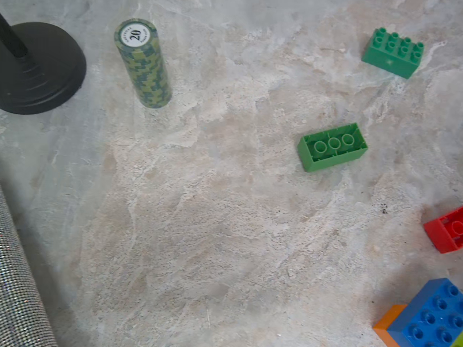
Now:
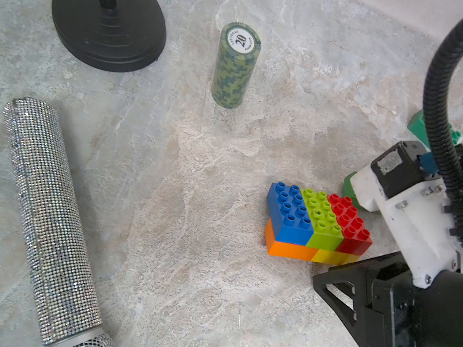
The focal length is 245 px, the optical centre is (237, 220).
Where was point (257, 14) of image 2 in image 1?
[172, 9]
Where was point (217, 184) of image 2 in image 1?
[160, 184]
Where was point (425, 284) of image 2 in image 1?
moved
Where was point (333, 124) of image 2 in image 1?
[273, 85]
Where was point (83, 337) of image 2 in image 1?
out of view
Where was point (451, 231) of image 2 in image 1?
moved
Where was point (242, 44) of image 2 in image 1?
[137, 38]
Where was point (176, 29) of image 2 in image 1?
[94, 52]
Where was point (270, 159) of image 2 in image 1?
[212, 142]
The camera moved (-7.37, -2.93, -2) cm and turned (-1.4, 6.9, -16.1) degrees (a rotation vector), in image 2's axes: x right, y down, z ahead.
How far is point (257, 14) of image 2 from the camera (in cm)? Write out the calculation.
Match in image 1: (172, 9)
Lens distortion: small, but non-square pixels can throw off triangulation
Depth ~ 33.1 cm
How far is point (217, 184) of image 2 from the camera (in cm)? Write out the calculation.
Match in image 1: (160, 184)
Lens distortion: small
Corrected for the turn = (160, 184) rotated by (1.4, -6.9, 16.1) degrees = (141, 151)
Parallax in x = 141 - 217 = -76 px
Pixels from centre = 141 - 237 = -96 px
Depth = (focal length * move right - pixels from centre * move ahead) / parallax = (245 * (-7.37) - (-96) * (-2)) / (-76) = (-1805.65 - 192) / (-76) = -1997.65 / (-76) = 26.3 cm
